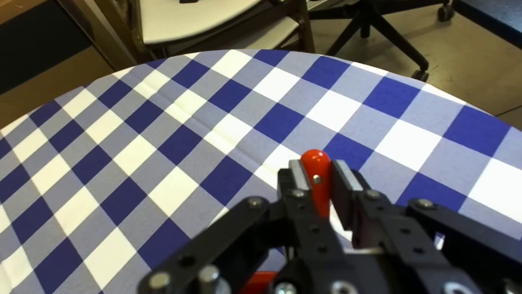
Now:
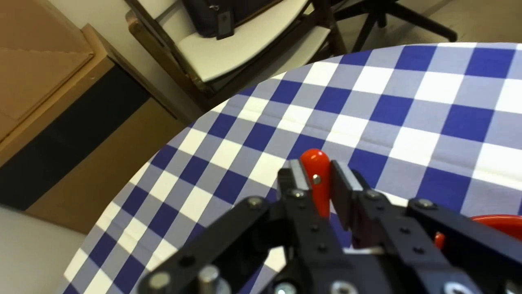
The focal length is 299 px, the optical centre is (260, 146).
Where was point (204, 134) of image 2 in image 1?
[96, 97]
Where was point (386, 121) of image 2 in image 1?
[272, 133]
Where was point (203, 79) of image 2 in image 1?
[144, 40]
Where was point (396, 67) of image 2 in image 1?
[306, 76]
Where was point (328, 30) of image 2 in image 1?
[296, 24]
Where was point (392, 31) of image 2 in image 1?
[373, 45]
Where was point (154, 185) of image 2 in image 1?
[24, 141]
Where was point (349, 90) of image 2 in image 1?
[252, 89]
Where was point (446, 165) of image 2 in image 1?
hidden
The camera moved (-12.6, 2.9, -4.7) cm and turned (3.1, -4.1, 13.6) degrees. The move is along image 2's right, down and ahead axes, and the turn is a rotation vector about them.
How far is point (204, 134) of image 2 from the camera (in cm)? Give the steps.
Same point in image 1: (96, 97)
Lens distortion: small
Corrected for the turn = (96, 97) rotated by (-3.1, 4.1, -13.6) degrees = (119, 151)
Disparity in x = 119 - 204 = -85 px
Pixels from centre = 119 - 260 = -141 px
Depth = (focal length · move right - pixels from centre · move ahead) / disparity = (299 · (-12.6) - (-141) · (-4.7)) / (-85) = (-3767.4 - 662.7) / (-85) = -4430.1 / (-85) = 52.1 cm
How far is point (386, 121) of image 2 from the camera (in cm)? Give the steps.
Same point in image 1: (272, 133)
Lens distortion: small
Corrected for the turn = (272, 133) rotated by (-3.1, 4.1, -13.6) degrees = (292, 144)
Disparity in x = 292 - 386 = -94 px
Pixels from centre = 292 - 260 = 32 px
Depth = (focal length · move right - pixels from centre · move ahead) / disparity = (299 · (-12.6) - 32 · (-4.7)) / (-94) = (-3767.4 - (-150.4)) / (-94) = -3617 / (-94) = 38.5 cm
